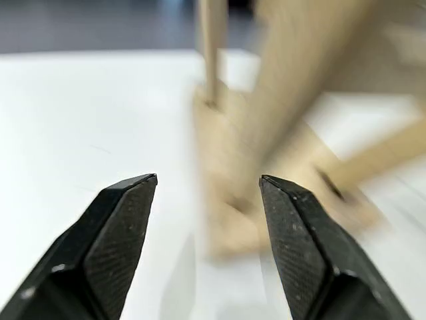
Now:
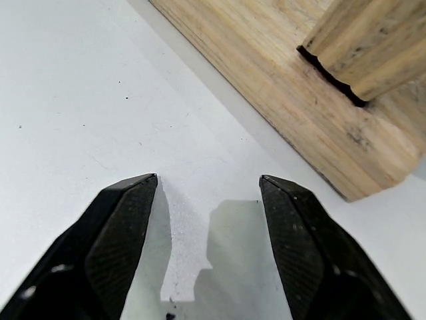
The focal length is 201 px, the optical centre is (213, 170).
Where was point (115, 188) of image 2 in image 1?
on the gripper
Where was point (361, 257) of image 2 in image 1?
on the gripper
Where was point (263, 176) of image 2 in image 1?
on the gripper
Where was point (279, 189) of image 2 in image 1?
on the gripper
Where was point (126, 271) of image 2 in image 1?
on the gripper
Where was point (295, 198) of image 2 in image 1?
on the gripper
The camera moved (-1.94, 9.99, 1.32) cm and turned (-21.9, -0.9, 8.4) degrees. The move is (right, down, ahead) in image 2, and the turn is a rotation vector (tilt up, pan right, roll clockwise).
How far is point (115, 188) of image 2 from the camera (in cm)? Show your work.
In image 1: it moves with the camera, so can't triangulate
Estimated depth ~ 7.2 cm
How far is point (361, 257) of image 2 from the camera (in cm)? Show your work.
In image 1: it moves with the camera, so can't triangulate
Estimated depth ~ 5.6 cm
